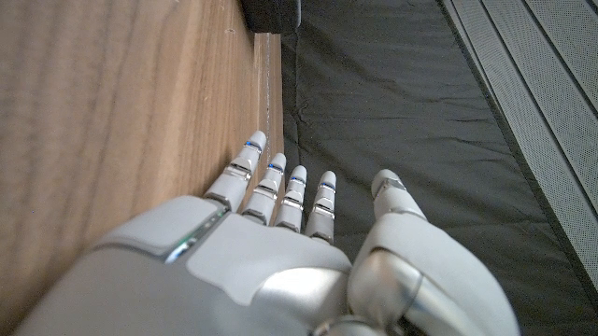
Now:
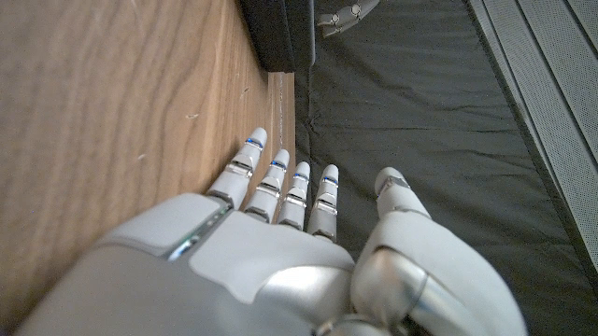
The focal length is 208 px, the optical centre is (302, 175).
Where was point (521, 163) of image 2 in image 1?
[499, 149]
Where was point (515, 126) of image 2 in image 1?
[491, 116]
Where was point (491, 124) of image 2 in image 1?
[469, 114]
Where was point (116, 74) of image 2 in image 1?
out of view
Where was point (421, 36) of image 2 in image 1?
[403, 35]
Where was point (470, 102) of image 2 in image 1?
[450, 94]
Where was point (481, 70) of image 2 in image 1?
[458, 66]
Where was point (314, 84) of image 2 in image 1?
[301, 77]
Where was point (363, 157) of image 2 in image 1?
[351, 144]
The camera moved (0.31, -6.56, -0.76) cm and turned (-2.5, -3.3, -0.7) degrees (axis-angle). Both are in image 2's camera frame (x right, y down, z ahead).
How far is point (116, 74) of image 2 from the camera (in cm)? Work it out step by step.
In image 1: out of view, so can't triangulate
Depth by eye ≈ 8.2 cm
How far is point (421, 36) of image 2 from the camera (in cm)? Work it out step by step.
In image 1: (403, 35)
Lens distortion: small, but non-square pixels can throw off triangulation
Depth by eye ≈ 87.9 cm
